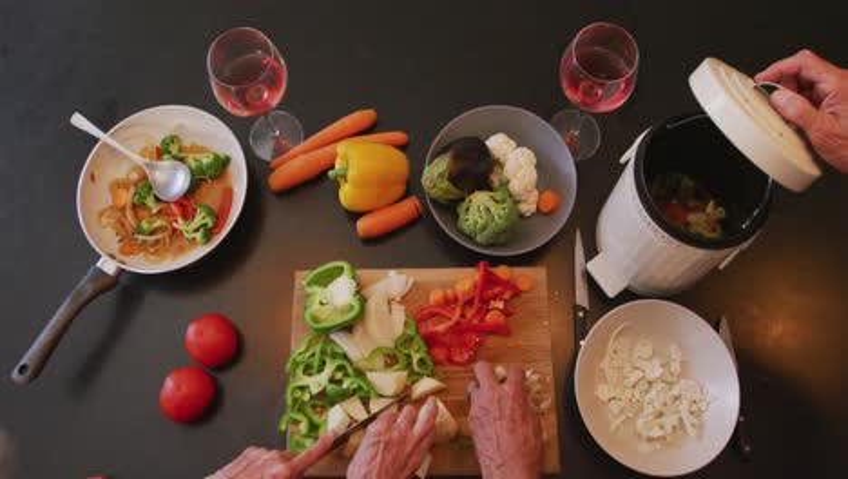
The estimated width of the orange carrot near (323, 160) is 2.9 cm.
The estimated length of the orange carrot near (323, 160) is 18.9 cm.
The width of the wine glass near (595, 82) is 9.0 cm.
